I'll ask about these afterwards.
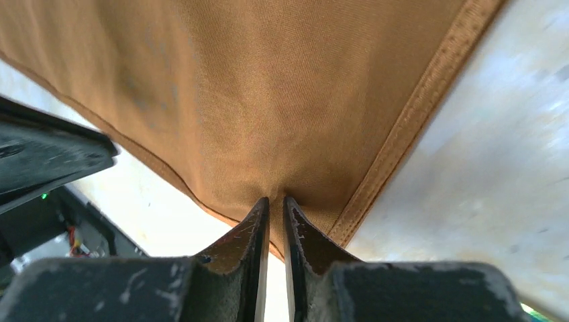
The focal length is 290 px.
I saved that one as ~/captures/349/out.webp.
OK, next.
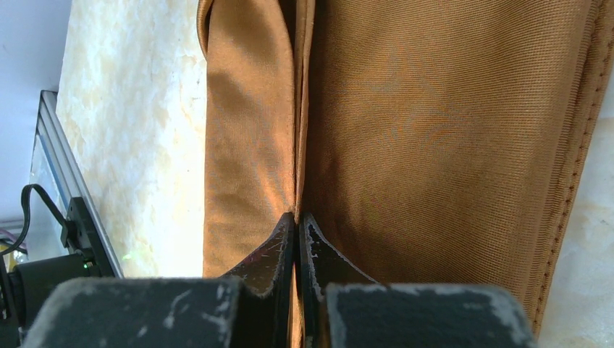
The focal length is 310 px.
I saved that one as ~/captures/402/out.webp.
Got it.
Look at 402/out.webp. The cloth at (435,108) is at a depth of 11 cm.
